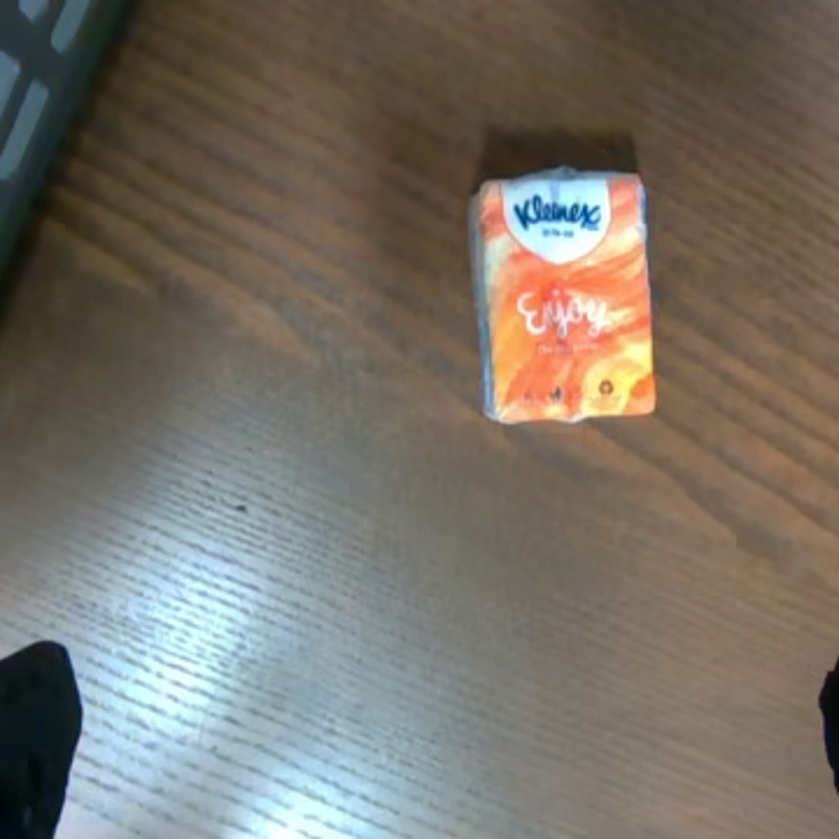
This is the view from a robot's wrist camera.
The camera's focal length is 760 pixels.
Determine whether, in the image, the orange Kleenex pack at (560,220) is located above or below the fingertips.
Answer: above
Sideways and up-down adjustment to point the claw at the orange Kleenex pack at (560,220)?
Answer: 0.036 meters right, 0.026 meters up
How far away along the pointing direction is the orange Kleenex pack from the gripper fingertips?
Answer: 0.162 meters
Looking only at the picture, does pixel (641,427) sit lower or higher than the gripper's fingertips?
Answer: higher
